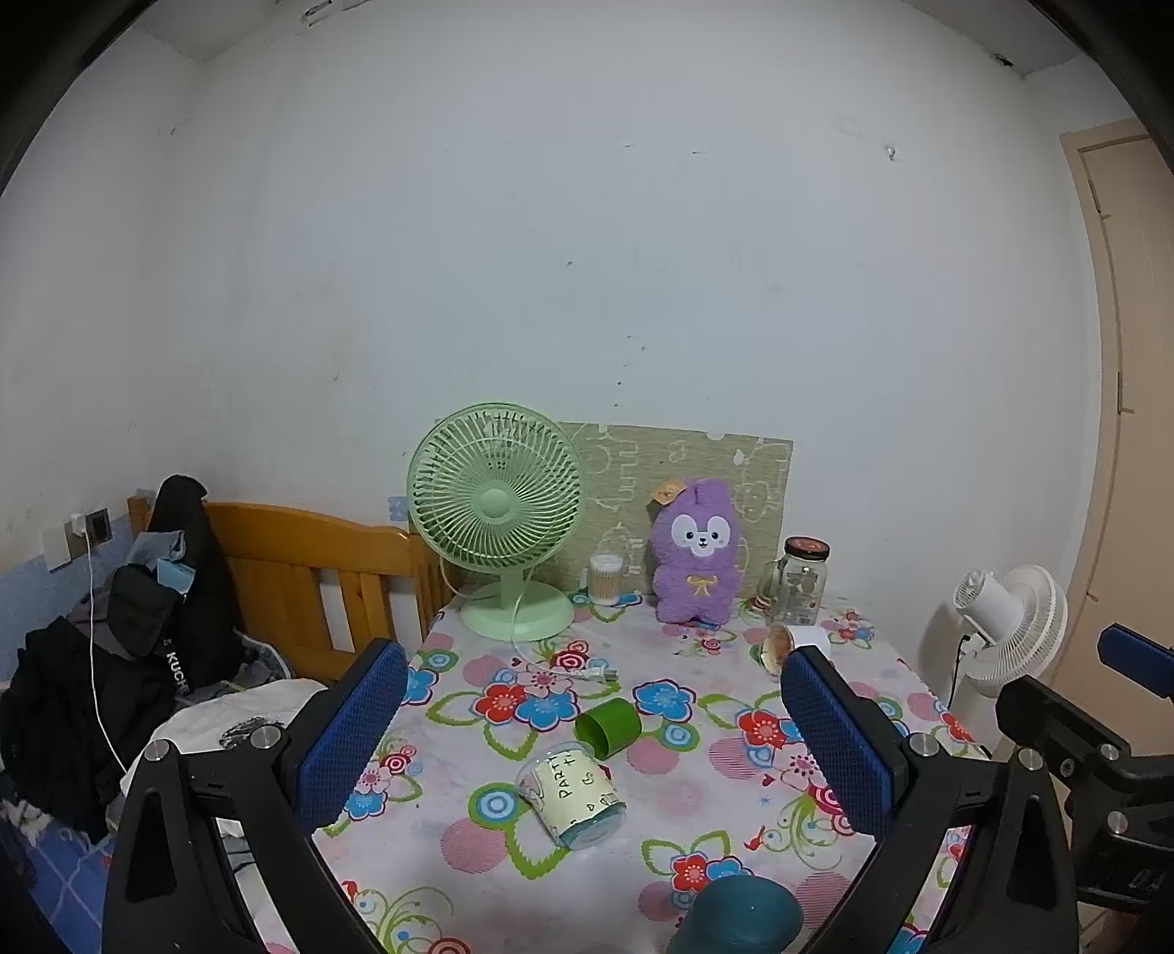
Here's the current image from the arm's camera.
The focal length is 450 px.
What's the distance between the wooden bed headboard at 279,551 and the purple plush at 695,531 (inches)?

30.0

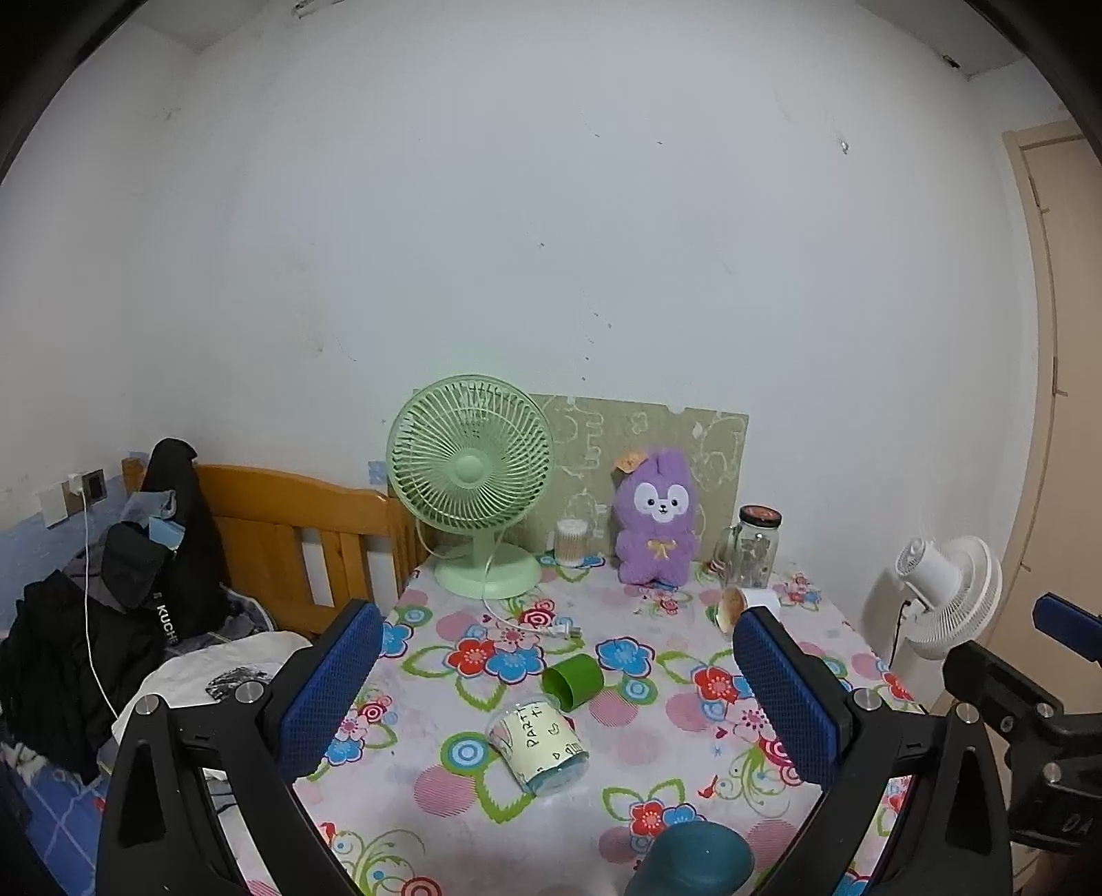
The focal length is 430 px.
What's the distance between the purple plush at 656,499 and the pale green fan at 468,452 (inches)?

12.4

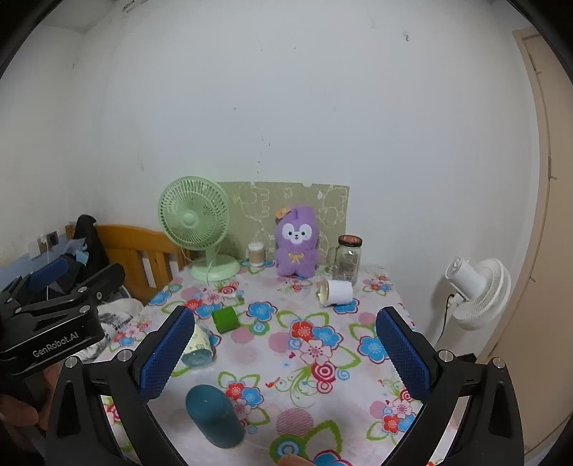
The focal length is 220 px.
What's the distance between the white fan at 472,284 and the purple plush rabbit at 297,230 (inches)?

25.7

